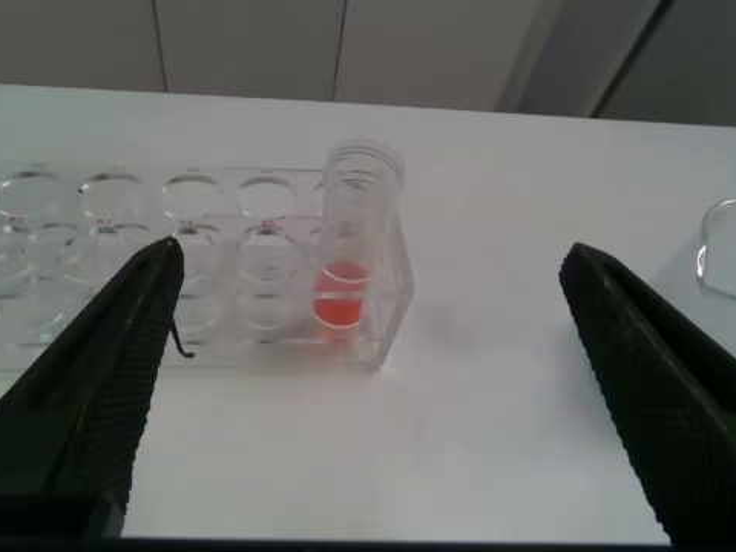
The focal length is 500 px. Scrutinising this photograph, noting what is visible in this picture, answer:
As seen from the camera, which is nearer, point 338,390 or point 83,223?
point 83,223

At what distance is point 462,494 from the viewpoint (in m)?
0.235

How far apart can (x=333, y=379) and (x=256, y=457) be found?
55mm

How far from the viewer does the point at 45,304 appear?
0.206 meters

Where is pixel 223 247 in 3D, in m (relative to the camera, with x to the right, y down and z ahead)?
(-0.064, -0.013, 0.215)

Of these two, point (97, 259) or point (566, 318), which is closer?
point (97, 259)

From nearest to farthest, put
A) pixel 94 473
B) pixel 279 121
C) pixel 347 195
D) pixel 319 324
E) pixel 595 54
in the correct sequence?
pixel 94 473
pixel 347 195
pixel 319 324
pixel 279 121
pixel 595 54

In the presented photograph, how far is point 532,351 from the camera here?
29.3 centimetres

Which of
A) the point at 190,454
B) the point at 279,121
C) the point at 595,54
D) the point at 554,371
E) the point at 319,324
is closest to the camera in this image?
the point at 190,454

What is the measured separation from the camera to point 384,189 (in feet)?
0.638

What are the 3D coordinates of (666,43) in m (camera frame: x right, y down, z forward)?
(0.767, -0.601, 1.338)

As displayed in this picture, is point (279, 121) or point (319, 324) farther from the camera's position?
point (279, 121)

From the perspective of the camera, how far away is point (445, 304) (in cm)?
30.3

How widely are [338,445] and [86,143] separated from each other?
271 millimetres

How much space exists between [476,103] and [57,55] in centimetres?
83.7

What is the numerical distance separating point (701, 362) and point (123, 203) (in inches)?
8.65

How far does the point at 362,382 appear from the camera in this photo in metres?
0.261

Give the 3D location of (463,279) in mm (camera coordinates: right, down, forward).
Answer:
(60, 2, 318)

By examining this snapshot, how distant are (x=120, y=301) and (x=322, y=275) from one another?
5.57 inches

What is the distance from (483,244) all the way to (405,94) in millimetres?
810

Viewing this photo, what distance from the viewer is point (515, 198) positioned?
378 mm

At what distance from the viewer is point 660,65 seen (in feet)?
4.512

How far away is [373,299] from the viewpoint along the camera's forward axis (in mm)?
242
